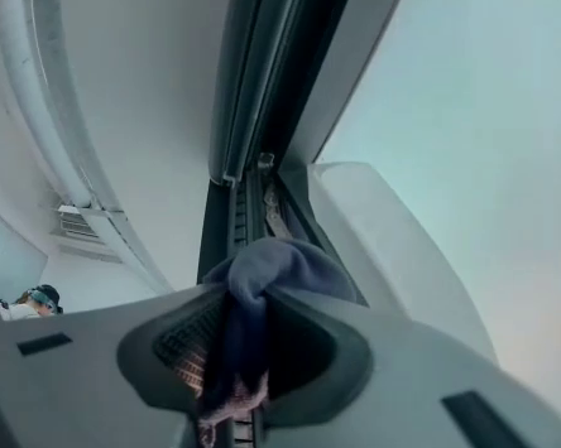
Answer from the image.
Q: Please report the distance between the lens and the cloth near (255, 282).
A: approx. 10.7 cm
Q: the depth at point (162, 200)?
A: approx. 38.9 cm
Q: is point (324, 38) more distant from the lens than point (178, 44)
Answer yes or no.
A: no
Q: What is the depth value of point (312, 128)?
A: approx. 16.1 cm
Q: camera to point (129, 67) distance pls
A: approx. 15.1 cm
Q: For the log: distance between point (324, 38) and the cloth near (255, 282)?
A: approx. 16.5 cm
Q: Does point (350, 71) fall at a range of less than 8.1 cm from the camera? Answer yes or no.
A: no
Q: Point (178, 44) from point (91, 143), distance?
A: approx. 25.6 cm
